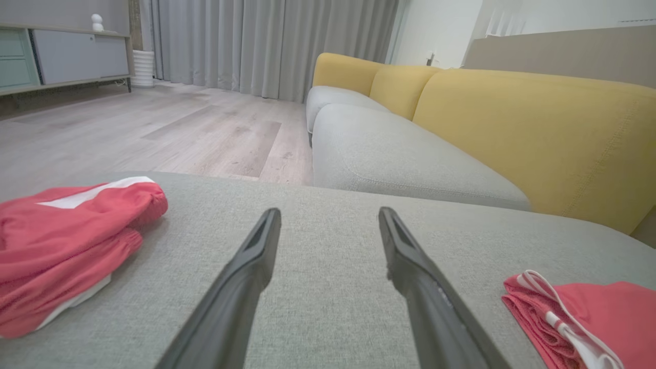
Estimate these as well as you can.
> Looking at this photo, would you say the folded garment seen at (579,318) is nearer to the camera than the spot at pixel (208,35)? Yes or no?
yes
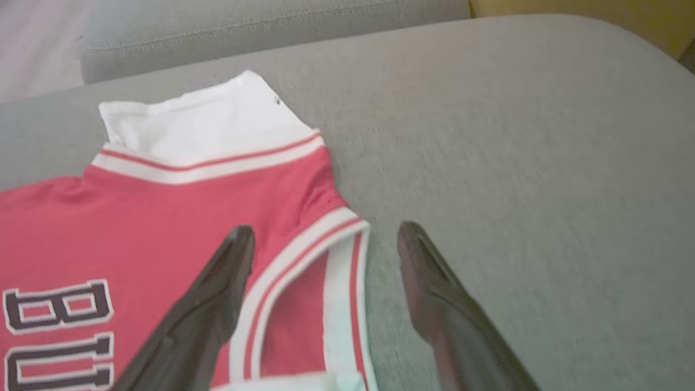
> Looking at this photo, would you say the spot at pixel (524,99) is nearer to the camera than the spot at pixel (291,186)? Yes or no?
no
